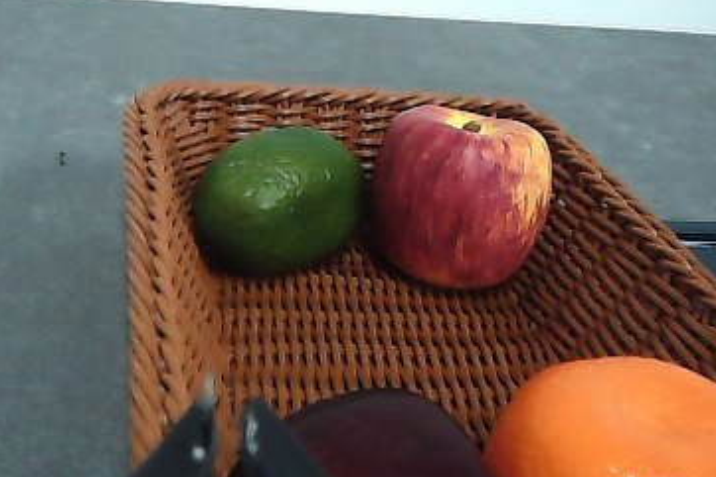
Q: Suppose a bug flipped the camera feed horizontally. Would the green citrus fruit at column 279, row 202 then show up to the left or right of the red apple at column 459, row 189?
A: right
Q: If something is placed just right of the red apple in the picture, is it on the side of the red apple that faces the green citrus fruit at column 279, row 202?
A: no
